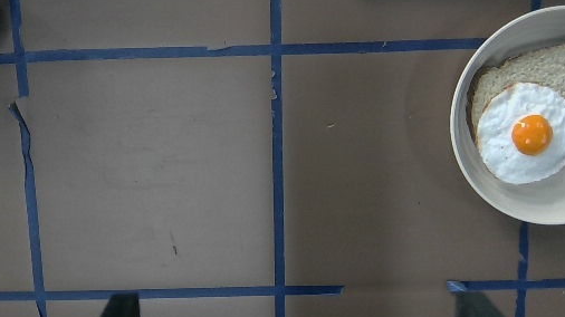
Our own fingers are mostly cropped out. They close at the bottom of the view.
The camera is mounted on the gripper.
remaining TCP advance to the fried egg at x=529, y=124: 11.9 in
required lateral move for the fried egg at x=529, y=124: right
